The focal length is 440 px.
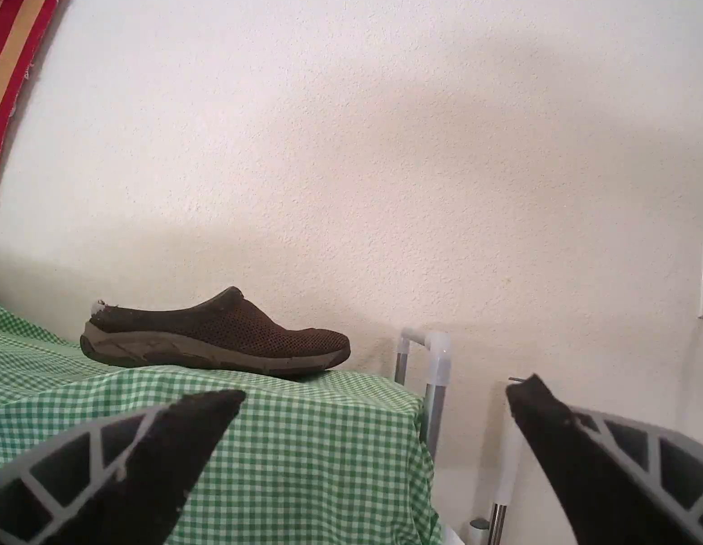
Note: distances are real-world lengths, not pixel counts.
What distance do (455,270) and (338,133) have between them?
0.258 m

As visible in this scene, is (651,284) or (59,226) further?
(59,226)

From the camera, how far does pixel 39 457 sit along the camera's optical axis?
0.070m

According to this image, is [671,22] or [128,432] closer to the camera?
[128,432]

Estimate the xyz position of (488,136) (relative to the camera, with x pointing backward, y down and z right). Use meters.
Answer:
(-0.623, -0.200, 0.197)

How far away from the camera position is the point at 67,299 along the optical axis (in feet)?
2.016

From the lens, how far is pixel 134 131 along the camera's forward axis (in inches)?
25.53

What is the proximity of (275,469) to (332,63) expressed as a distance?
586 millimetres

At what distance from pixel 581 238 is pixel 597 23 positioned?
366 mm

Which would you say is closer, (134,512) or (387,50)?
(134,512)

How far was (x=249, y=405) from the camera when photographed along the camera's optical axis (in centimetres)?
26.2

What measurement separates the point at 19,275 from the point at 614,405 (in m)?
0.886

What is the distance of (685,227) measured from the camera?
0.592 meters

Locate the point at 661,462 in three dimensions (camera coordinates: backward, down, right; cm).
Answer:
(-7.3, 3.6, 5.8)

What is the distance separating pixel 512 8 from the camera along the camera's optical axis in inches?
25.69

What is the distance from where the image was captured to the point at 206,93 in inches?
25.66

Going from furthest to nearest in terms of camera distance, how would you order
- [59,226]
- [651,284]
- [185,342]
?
[59,226] > [651,284] > [185,342]

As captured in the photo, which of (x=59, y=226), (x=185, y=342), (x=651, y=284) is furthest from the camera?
(x=59, y=226)

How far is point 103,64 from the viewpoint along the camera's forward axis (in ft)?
2.198

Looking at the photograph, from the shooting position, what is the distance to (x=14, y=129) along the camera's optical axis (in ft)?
2.174

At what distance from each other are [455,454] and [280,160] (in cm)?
47.5

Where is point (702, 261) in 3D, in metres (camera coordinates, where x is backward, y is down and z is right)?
(-0.583, -0.019, 0.521)

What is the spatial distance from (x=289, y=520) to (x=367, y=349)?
348 millimetres
